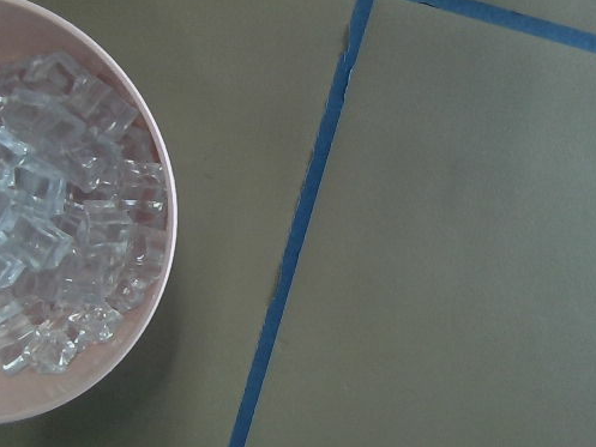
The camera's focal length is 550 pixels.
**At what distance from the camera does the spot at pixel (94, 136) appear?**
About 28.8cm.

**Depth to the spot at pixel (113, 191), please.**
About 29.3cm.

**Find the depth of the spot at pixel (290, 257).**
About 34.8cm.

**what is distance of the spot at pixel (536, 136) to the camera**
About 34.3cm.

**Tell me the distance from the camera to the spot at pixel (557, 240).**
About 34.6cm.

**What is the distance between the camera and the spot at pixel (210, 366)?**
About 35.1cm.

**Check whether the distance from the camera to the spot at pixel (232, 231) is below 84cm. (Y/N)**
Y.

